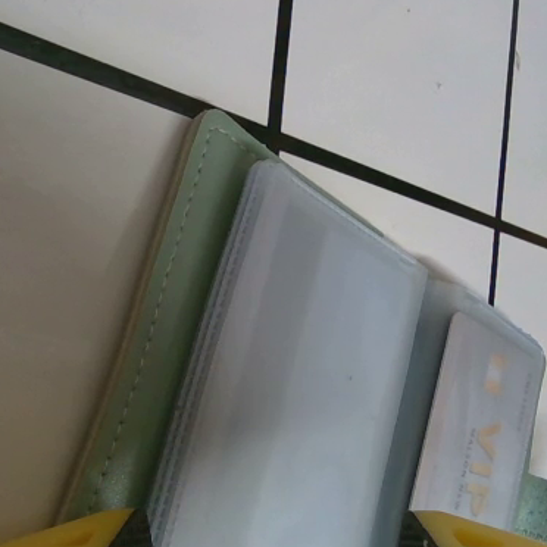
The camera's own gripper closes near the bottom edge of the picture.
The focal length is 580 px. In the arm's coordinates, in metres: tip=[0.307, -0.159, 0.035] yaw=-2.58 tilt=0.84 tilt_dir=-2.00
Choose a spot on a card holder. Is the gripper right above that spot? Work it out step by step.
Card holder: pixel (284, 455)
Spot straight below the gripper: (209, 509)
Gap right in the picture ≈ 0.017 m
Gap up in the picture ≈ 0.007 m
Picture right, in the arm's axes = (cos(yaw), sin(yaw)) = (cos(-2.58), sin(-2.58)) = (-0.846, -0.533)
Picture up, in the arm's axes = (-sin(yaw), cos(yaw)) = (0.533, -0.846)
Move = gap right * picture right + gap up * picture up = 0.017 * (-0.846, -0.533) + 0.007 * (0.533, -0.846) = (-0.011, -0.015) m
New position = tip + move = (0.307, -0.159) + (-0.011, -0.015) = (0.296, -0.174) m
Distance to move = sqrt((-0.011)^2 + (-0.015)^2) = 0.019 m
Lined up (within 0.02 m)? 0.019 < 0.02, so yes
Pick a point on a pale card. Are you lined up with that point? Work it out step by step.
Pale card: pixel (478, 425)
Spot straight below the gripper: (209, 509)
Gap right in the picture ≈ 0.085 m
Gap up in the picture ≈ 0.004 m
Picture right, in the arm's axes = (cos(yaw), sin(yaw)) = (cos(-2.58), sin(-2.58)) = (-0.846, -0.533)
Picture up, in the arm's axes = (-sin(yaw), cos(yaw)) = (0.533, -0.846)
Move = gap right * picture right + gap up * picture up = 0.085 * (-0.846, -0.533) + 0.004 * (0.533, -0.846) = (-0.070, -0.049) m
New position = tip + move = (0.307, -0.159) + (-0.070, -0.049) = (0.237, -0.208) m
Distance to move = sqrt((-0.070)^2 + (-0.049)^2) = 0.085 m
Lined up (within 0.02 m)? 0.085 >= 0.02, so no
